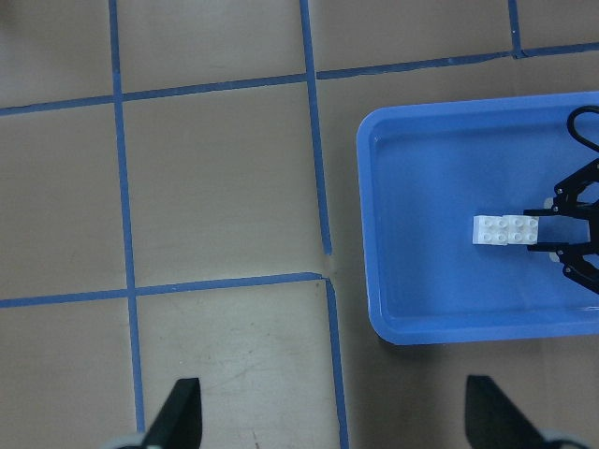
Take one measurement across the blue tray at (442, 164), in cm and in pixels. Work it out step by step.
Actual size: about 26.5 cm
Edge pixels: (476, 101), (491, 340)
Apparent size = sqrt((491 - 476)^2 + (340 - 101)^2) = 239 px
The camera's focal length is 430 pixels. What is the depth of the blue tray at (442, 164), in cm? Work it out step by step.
Depth = focal length * actual size / apparent size = 430 * 26.5 / 239 = 47.7 cm
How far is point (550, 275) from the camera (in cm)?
50.0
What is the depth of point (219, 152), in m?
0.527
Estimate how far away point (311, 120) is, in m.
0.523
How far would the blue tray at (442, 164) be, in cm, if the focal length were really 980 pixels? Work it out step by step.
Depth = focal length * actual size / apparent size = 980 * 26.5 / 239 = 108.7 cm
